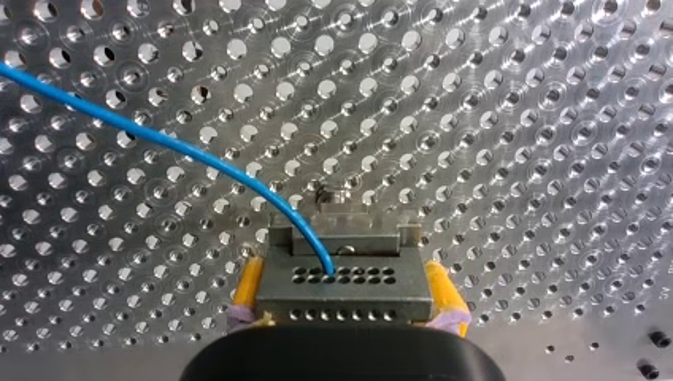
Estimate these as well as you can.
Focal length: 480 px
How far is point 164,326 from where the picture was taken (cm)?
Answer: 28.9 cm
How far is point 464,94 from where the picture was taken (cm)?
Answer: 23.1 cm
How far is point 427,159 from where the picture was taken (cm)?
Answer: 24.6 cm
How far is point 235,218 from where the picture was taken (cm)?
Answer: 25.7 cm
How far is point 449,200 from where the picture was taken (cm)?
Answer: 25.7 cm
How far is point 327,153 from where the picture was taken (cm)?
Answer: 24.1 cm
